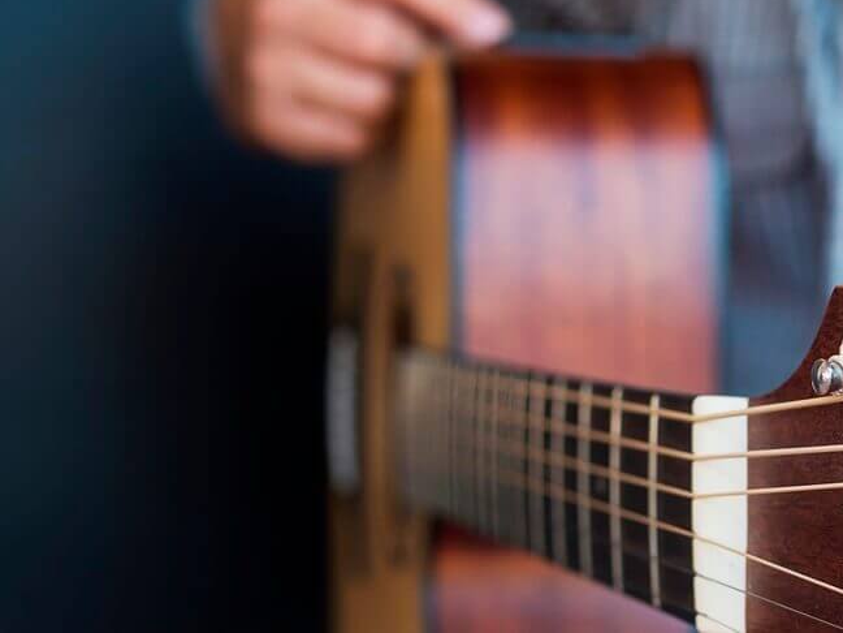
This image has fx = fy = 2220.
<question>Please tell me the depth of the fret wire @ (x=653, y=503) as seen from the camera.</question>
<answer>471 millimetres</answer>
<question>I need to know: is the point at (x=545, y=235) over 300 millimetres from the camera? Reply YES or NO.</question>
<answer>YES</answer>
<question>What distance separates the point at (x=545, y=235) from the fret wire @ (x=653, y=503)?</question>
<answer>230 millimetres</answer>
